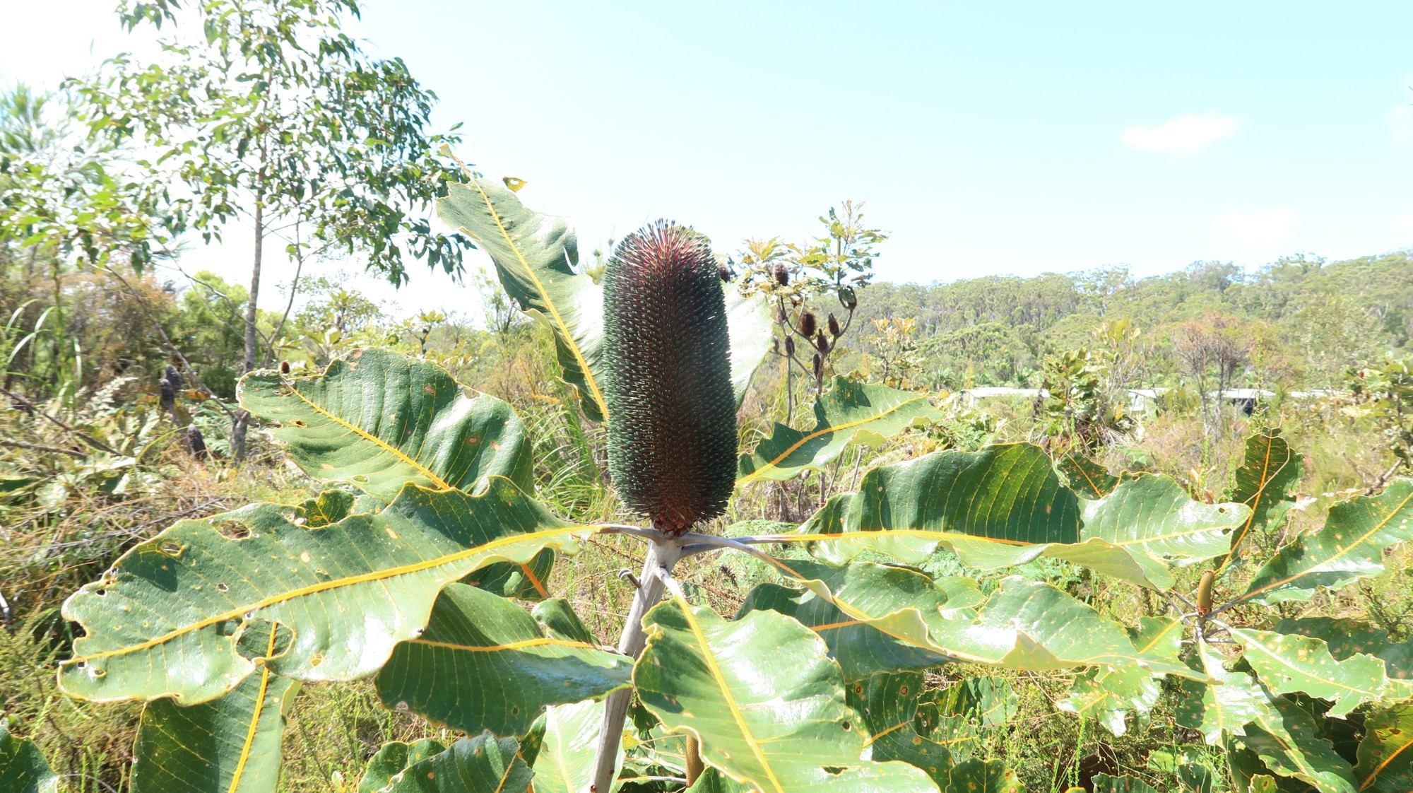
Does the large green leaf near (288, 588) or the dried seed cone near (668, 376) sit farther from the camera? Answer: dried seed cone
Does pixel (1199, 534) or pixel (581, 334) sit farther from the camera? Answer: pixel (581, 334)
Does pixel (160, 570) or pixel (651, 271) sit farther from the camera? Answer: pixel (651, 271)
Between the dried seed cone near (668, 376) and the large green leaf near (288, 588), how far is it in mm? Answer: 204
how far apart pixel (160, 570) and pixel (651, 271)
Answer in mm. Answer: 257
